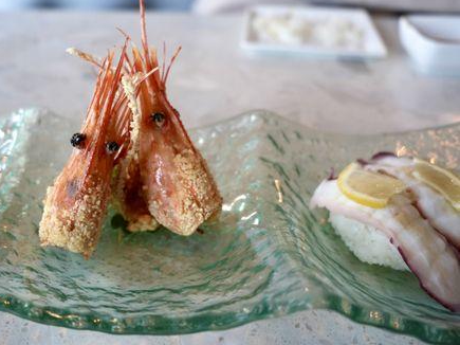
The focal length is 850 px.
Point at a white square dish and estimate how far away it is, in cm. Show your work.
Pixel: (311, 33)
Endpoints: (242, 28), (382, 40)
Span in the image = √((382 − 242)² + (40 − 28)²) = 141 px
Actual span ≈ 10.6 cm
Depth = focal length × actual span ÷ span in the image = 850 × 10.6 ÷ 141 = 63.9 cm
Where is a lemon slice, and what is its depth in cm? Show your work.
Pixel: (368, 186)
Endpoints: (337, 179), (404, 189)
Span in the image = √((404 − 337)² + (189 − 179)²) = 68 px
Actual span ≈ 3.0 cm
Depth = focal length × actual span ÷ span in the image = 850 × 3.0 ÷ 68 = 37.5 cm
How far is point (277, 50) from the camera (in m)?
0.61
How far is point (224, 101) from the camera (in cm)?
55.2
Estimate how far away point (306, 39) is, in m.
0.63
